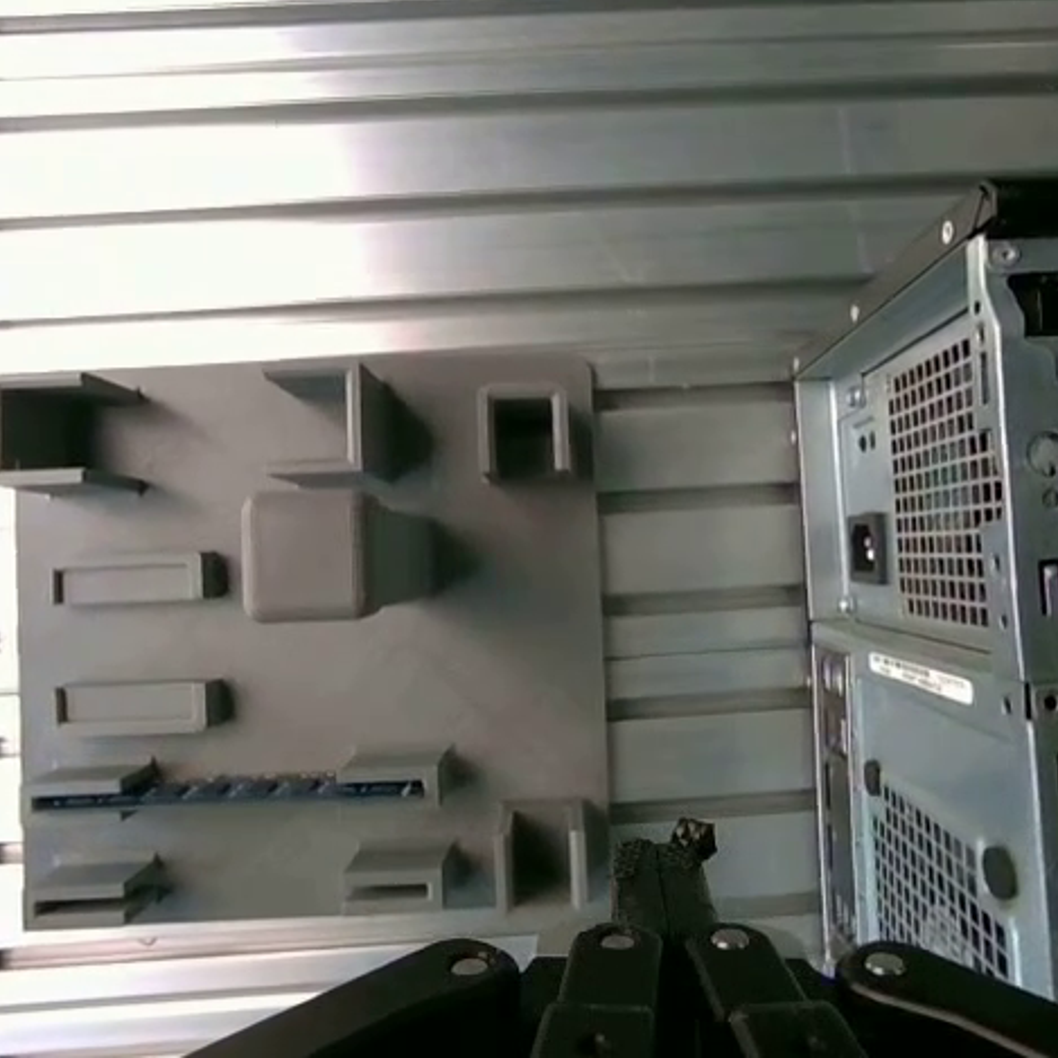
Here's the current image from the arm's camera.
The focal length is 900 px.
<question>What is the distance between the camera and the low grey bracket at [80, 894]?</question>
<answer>around 30.4 cm</answer>
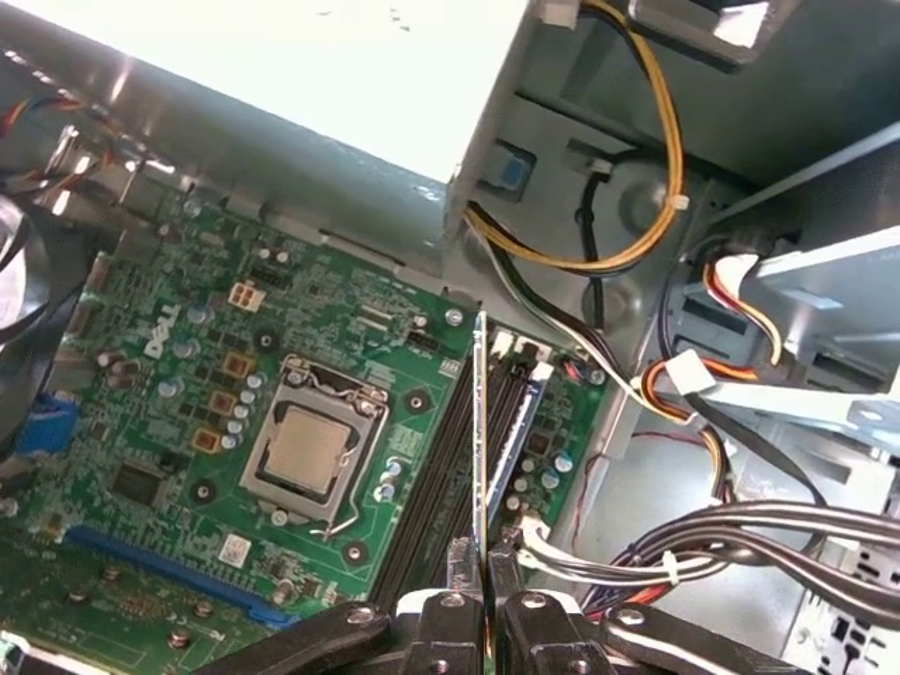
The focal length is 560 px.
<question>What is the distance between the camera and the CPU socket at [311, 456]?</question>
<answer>around 25.1 cm</answer>
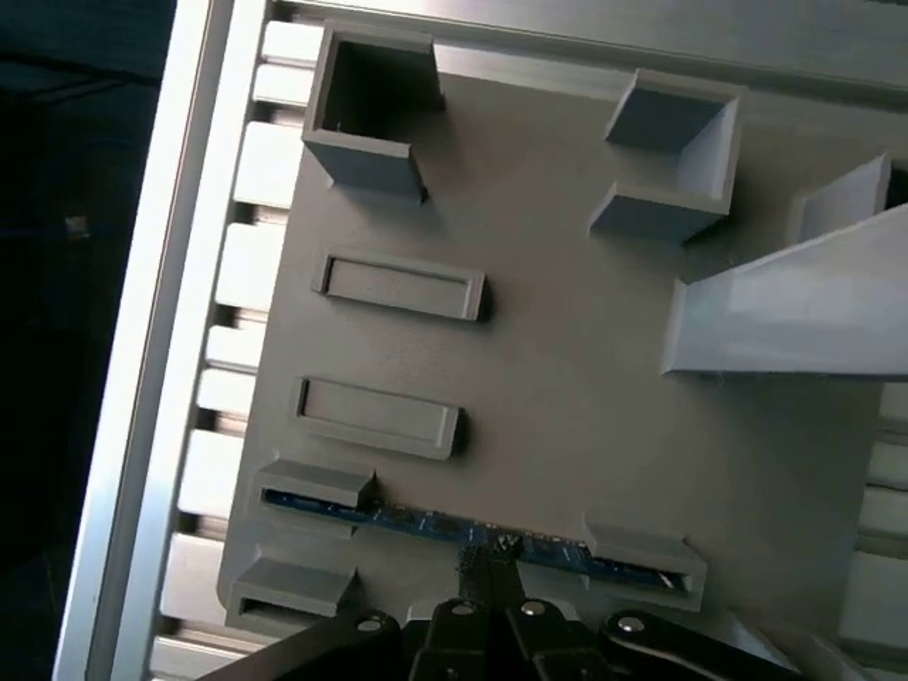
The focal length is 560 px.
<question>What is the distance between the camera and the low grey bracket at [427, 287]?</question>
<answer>around 19.1 cm</answer>
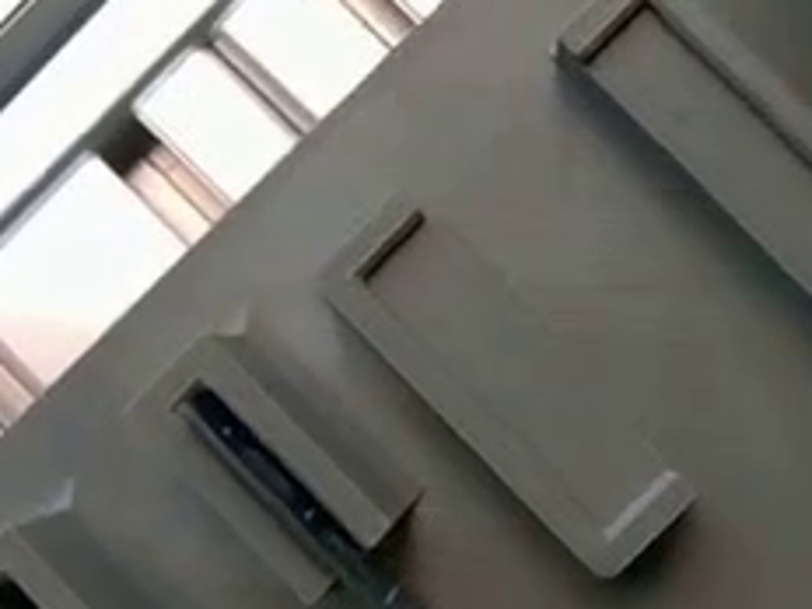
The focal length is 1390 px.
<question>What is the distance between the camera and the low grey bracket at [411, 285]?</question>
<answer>around 19.0 cm</answer>
